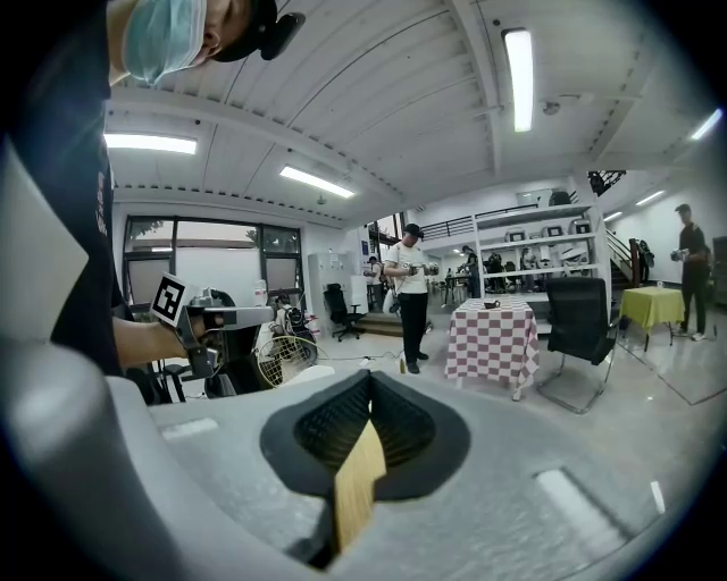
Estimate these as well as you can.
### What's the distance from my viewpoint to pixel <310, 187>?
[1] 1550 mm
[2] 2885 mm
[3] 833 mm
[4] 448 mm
2

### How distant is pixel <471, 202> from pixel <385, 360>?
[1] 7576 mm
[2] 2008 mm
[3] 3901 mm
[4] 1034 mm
1

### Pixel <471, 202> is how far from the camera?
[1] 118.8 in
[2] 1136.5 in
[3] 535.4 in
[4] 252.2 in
4

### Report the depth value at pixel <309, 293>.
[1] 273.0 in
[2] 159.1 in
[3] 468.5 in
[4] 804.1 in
2

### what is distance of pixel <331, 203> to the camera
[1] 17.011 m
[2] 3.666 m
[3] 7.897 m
2

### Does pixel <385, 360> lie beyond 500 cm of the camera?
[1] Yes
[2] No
2

